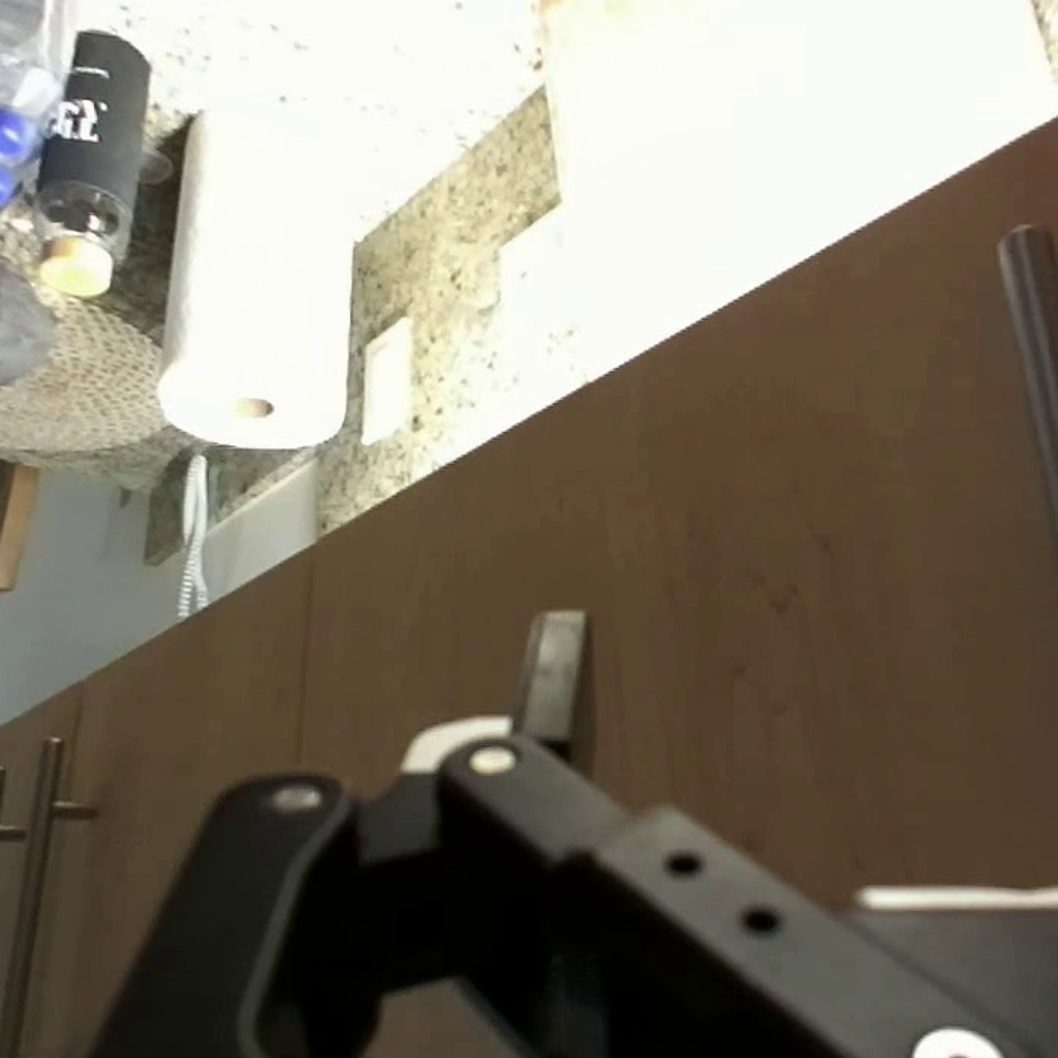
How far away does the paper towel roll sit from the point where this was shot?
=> About 100.1 centimetres
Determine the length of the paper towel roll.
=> About 32.5 centimetres
